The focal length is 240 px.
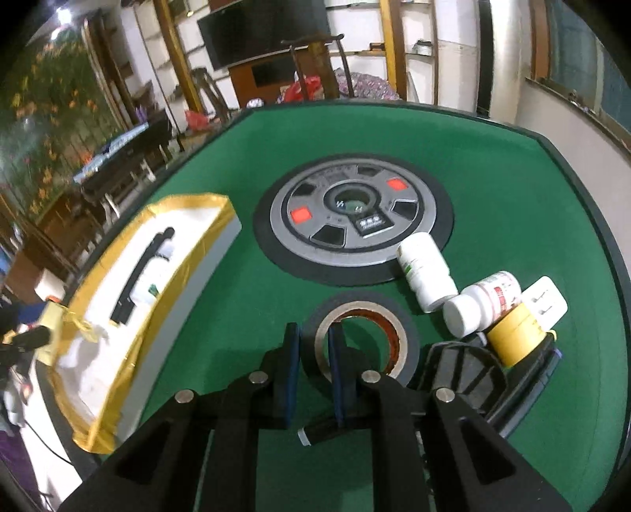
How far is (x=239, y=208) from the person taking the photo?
0.30 m

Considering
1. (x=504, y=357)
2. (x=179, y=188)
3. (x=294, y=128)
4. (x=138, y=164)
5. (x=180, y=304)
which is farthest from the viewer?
(x=138, y=164)

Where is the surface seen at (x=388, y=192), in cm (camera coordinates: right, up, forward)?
(8.6, 8.7, 26.7)

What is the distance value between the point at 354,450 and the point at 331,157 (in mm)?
356

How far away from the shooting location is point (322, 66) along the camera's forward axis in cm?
106.9

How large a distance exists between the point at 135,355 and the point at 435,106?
71.0 centimetres

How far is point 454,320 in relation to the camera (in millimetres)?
147

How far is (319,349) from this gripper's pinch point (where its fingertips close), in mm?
20

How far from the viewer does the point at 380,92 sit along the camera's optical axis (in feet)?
4.75

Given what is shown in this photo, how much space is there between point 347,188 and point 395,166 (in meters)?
0.09

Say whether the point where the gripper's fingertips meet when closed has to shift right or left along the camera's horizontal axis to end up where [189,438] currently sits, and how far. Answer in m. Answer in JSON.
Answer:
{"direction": "left", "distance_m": 0.036}

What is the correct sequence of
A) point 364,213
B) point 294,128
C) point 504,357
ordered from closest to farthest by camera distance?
point 504,357 < point 364,213 < point 294,128

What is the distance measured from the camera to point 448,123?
15.51 inches

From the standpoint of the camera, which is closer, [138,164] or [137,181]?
[138,164]

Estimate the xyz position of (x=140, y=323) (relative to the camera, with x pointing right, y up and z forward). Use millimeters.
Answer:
(-185, -62, 203)

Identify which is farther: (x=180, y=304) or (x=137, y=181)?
(x=137, y=181)

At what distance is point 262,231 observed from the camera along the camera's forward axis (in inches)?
10.20

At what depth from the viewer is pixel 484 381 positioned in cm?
10.6

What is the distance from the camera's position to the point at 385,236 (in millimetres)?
227

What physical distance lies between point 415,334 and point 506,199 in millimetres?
264

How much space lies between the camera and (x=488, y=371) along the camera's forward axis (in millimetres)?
109

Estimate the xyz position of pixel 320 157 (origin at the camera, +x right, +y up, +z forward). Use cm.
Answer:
(0.8, 16.5, 34.6)

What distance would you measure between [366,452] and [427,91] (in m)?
2.26

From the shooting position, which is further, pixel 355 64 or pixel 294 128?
pixel 355 64

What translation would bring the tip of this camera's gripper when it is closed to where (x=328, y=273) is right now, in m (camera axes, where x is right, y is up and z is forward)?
(0.010, 0.030, 0.083)

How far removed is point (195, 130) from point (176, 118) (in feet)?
1.86

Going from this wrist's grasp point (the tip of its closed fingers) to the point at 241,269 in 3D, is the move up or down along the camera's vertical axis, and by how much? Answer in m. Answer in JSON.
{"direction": "up", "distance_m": 0.033}
